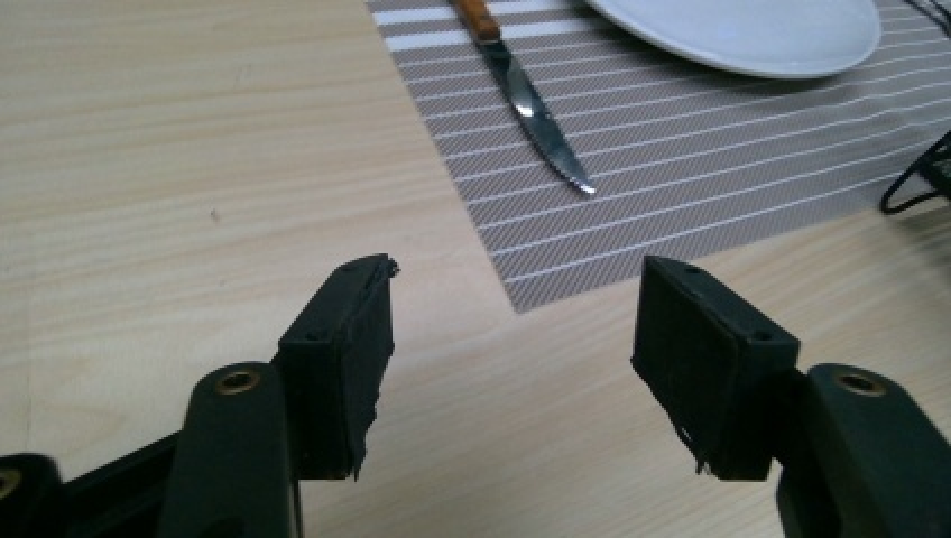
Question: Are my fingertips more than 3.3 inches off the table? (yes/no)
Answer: no

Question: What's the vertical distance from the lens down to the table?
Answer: 5.9 inches

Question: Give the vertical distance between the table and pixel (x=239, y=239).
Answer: 0.0 inches

